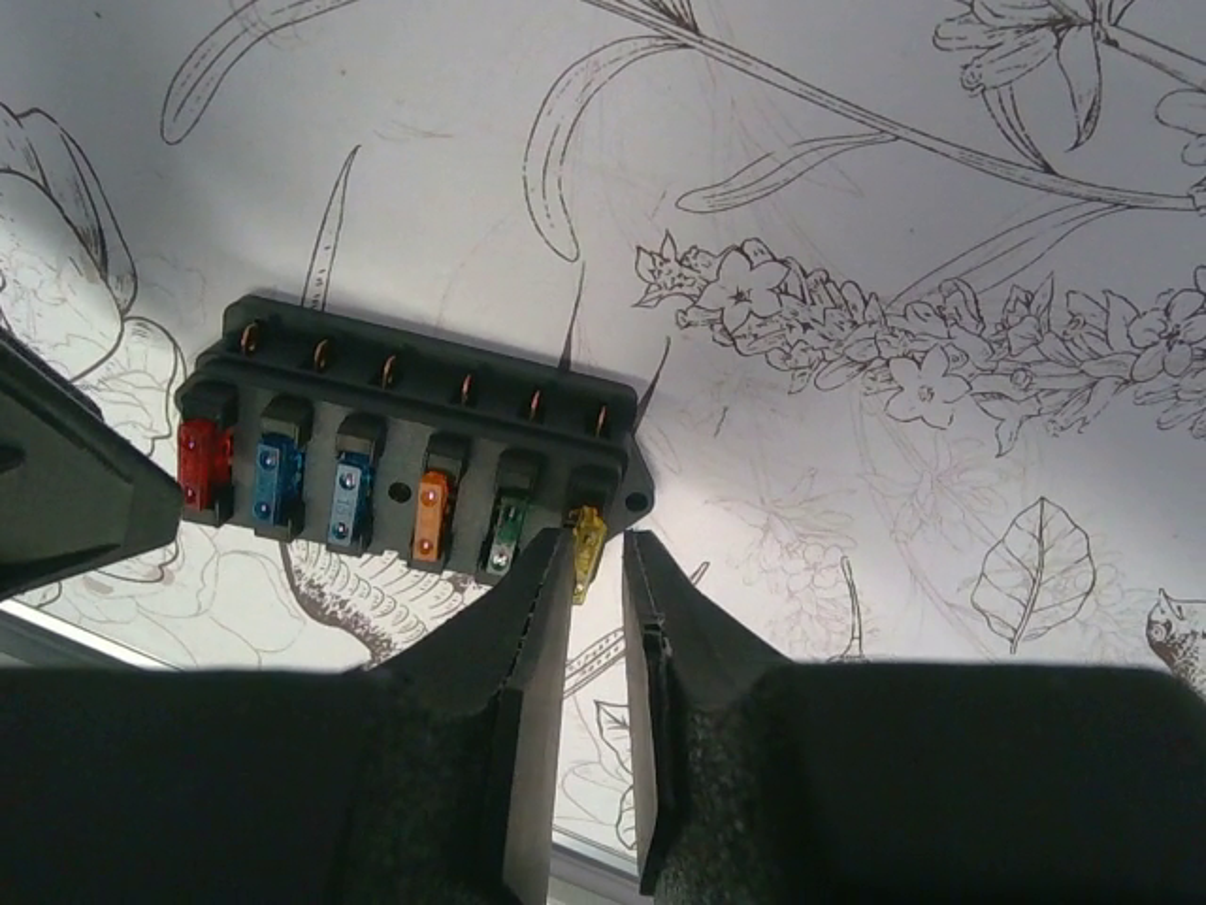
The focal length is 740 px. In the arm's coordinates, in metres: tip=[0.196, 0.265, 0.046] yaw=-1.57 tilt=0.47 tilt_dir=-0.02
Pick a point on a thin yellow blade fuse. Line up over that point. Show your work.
Thin yellow blade fuse: pixel (588, 523)
Where the gripper would land: (582, 514)
Error right in the image ≈ 0.002 m
Error up in the image ≈ 0.000 m
Image right, in the arm's axes = (cos(yaw), sin(yaw)) = (cos(-1.57), sin(-1.57)) = (0.001, -1.000)
Image up, in the arm's axes = (-sin(yaw), cos(yaw)) = (1.000, 0.001)
Move = error right × image right + error up × image up = 0.002 × (0.001, -1.000) + 0.000 × (1.000, 0.001) = (0.000, -0.002) m
Target = tip + move = (0.196, 0.265) + (0.000, -0.002) = (0.196, 0.263) m
Distance to move = √(0.000² + (-0.002)²) = 0.002 m
Already lined up (within 0.02 m)? 0.002 < 0.02, so yes
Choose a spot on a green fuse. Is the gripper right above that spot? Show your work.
Green fuse: pixel (513, 508)
Where the gripper would land: (582, 514)
Error right in the image ≈ -0.015 m
Error up in the image ≈ 0.002 m
Image right, in the arm's axes = (cos(yaw), sin(yaw)) = (cos(-1.57), sin(-1.57)) = (0.001, -1.000)
Image up, in the arm's axes = (-sin(yaw), cos(yaw)) = (1.000, 0.001)
Move = error right × image right + error up × image up = -0.015 × (0.001, -1.000) + 0.002 × (1.000, 0.001) = (0.002, 0.015) m
Target = tip + move = (0.196, 0.265) + (0.002, 0.015) = (0.198, 0.280) m
Distance to move = √(0.002² + 0.015²) = 0.015 m
Lined up (within 0.02 m)? 0.015 < 0.02, so yes
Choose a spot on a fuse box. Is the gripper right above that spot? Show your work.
Fuse box: pixel (349, 434)
Where the gripper would land: (582, 514)
Error right in the image ≈ -0.048 m
Error up in the image ≈ 0.019 m
Image right, in the arm's axes = (cos(yaw), sin(yaw)) = (cos(-1.57), sin(-1.57)) = (0.001, -1.000)
Image up, in the arm's axes = (-sin(yaw), cos(yaw)) = (1.000, 0.001)
Move = error right × image right + error up × image up = -0.048 × (0.001, -1.000) + 0.019 × (1.000, 0.001) = (0.019, 0.048) m
Target = tip + move = (0.196, 0.265) + (0.019, 0.048) = (0.215, 0.313) m
Distance to move = √(0.019² + 0.048²) = 0.052 m
Lined up (within 0.02 m)? 0.052 ≥ 0.02, so no
